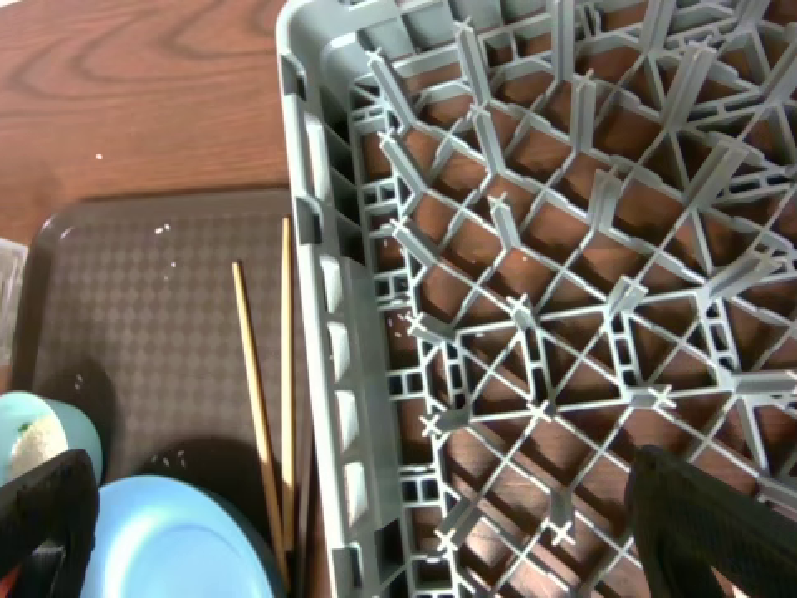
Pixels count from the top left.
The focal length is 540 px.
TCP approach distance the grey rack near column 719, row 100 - 26.4 cm.
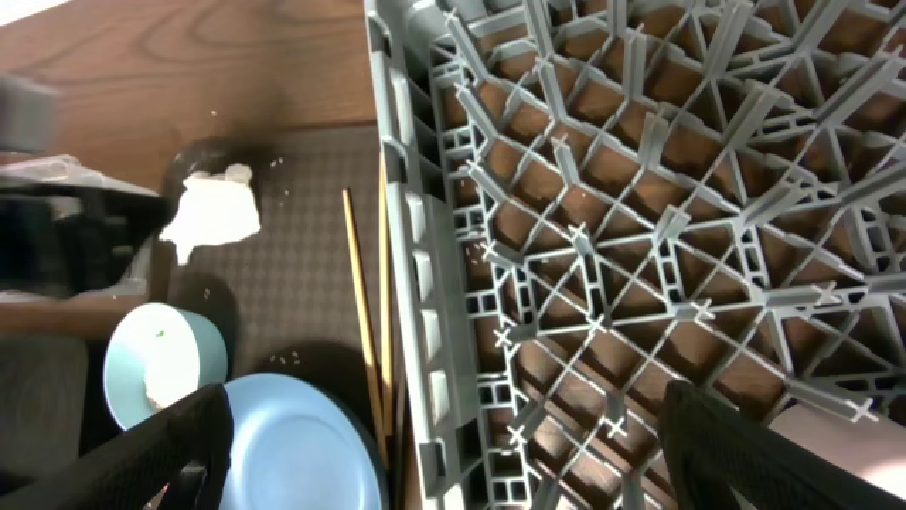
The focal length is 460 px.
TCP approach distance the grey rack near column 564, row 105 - 26.9 cm.
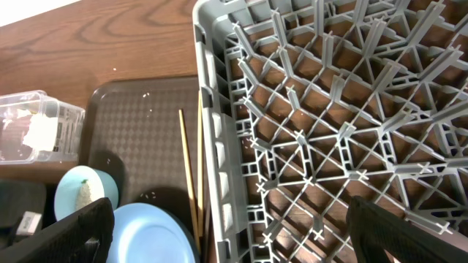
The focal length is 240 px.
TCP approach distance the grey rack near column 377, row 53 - 26.2 cm.
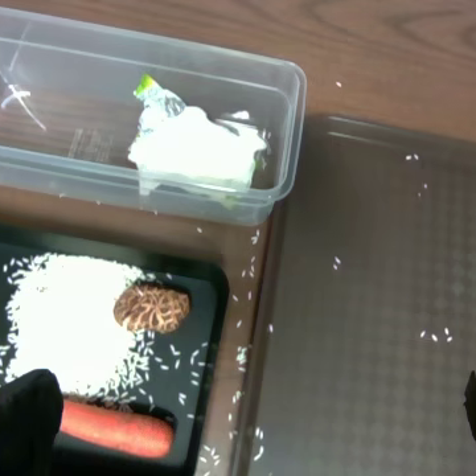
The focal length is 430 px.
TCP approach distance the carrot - 16.0 cm.
